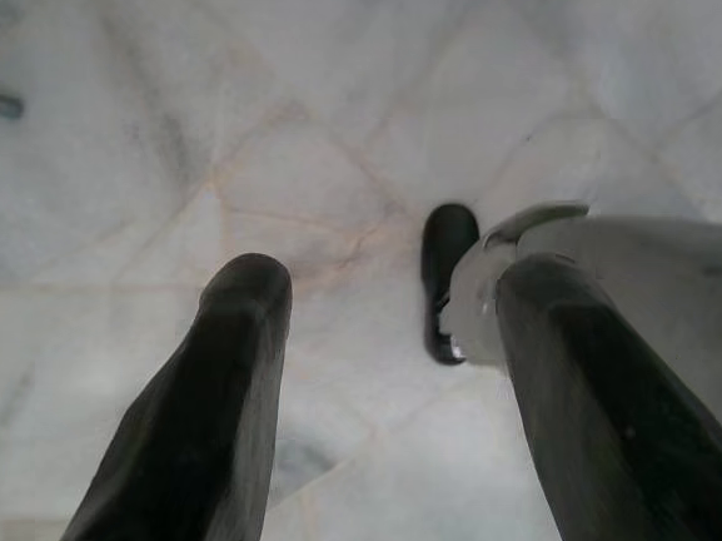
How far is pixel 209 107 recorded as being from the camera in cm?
59.7

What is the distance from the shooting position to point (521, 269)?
0.313 feet

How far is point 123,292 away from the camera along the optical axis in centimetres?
62.7

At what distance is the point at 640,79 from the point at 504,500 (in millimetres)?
535

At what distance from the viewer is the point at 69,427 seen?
64.9cm

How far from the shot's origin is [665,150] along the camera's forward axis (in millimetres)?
591

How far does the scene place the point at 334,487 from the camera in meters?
0.645

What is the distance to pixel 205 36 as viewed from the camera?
58.6 cm

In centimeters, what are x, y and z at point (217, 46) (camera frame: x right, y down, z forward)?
(-16.9, -26.4, 58.8)

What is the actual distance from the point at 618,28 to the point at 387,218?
345 mm

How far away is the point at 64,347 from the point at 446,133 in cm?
54.6

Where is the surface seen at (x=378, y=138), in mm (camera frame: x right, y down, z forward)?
(22, -156, 595)

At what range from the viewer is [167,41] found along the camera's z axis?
0.589 metres

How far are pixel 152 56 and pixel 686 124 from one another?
636mm

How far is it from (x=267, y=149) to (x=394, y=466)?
1.385 feet

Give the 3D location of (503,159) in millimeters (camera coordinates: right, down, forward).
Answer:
(169, -130, 594)

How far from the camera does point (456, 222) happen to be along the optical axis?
58.7 centimetres

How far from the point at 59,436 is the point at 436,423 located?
0.486 meters
